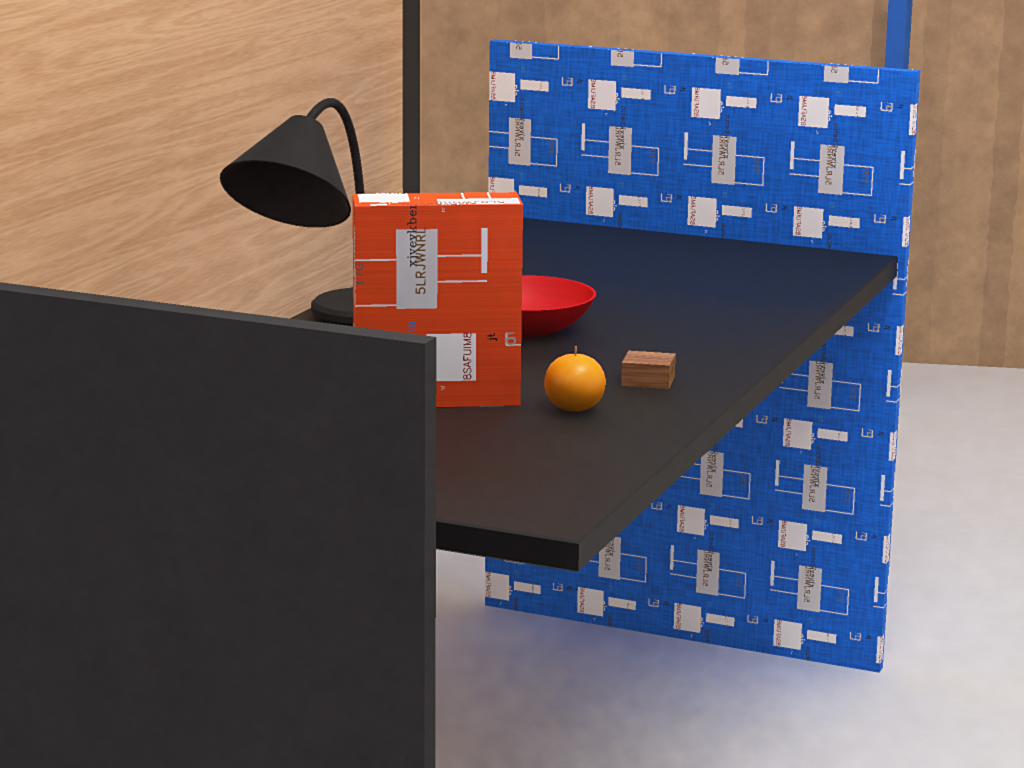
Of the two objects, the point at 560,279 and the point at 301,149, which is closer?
the point at 301,149

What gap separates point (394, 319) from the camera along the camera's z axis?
2403 mm

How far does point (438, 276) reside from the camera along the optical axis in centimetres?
239.5

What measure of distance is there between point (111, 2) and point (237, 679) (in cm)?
107.3

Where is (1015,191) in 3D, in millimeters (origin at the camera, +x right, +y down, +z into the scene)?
(1022, -391, 4681)

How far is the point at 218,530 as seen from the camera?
177.9 cm

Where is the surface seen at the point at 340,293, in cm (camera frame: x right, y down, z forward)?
(-21.0, -11.1, 281.9)

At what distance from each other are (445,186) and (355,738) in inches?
123.90

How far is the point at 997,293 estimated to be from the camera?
15.570 feet

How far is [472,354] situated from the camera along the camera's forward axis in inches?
95.41

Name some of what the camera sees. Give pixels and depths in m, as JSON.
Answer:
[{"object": "box", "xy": [446, 285], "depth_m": 2.399}]

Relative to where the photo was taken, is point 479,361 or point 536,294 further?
point 536,294

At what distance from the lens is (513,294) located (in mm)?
2409

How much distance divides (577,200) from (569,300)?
20.73 inches

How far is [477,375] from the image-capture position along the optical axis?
2431 millimetres

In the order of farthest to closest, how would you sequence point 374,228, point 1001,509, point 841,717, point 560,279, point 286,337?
point 1001,509 > point 841,717 > point 560,279 > point 374,228 > point 286,337

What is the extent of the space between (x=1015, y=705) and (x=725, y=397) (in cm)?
94.7

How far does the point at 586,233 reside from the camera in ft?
10.582
